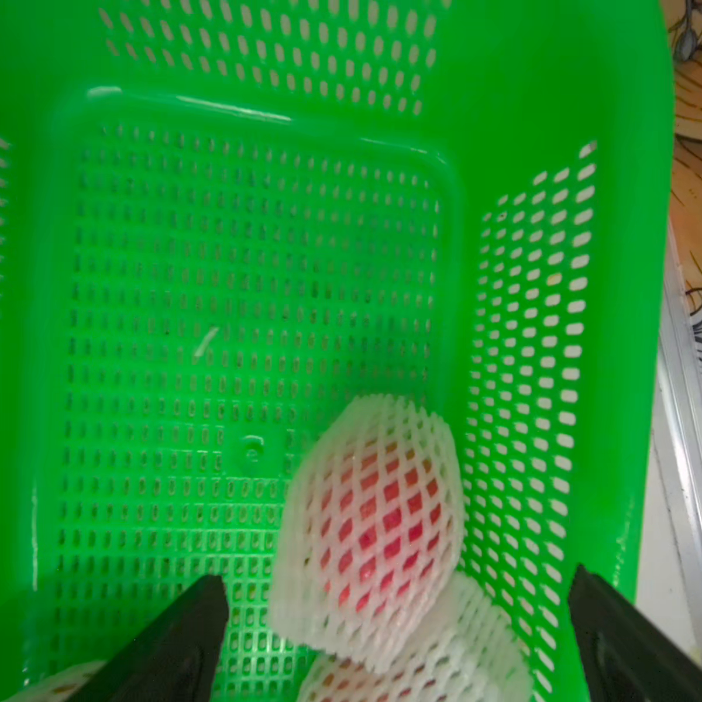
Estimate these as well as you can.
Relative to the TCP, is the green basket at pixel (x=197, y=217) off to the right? no
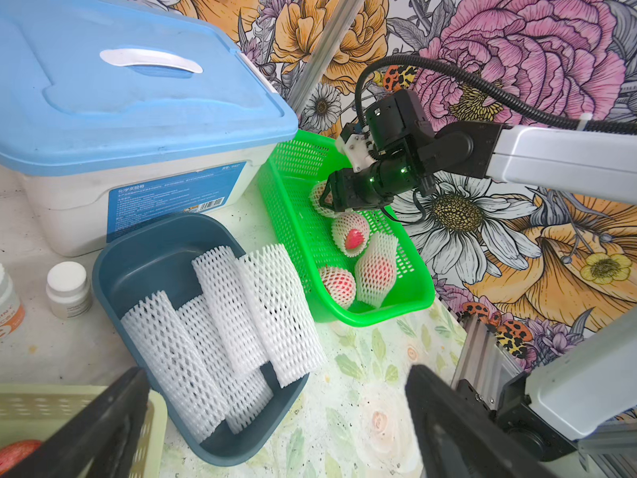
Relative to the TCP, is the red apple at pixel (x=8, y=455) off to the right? no
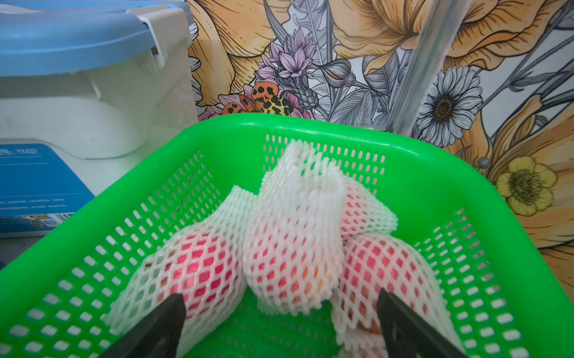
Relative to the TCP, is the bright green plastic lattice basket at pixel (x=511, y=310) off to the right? yes
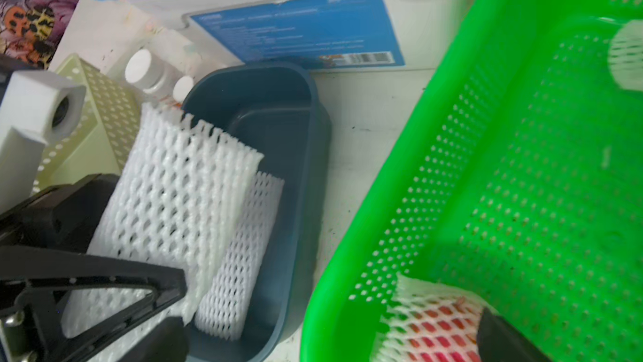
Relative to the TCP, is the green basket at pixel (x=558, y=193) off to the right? yes
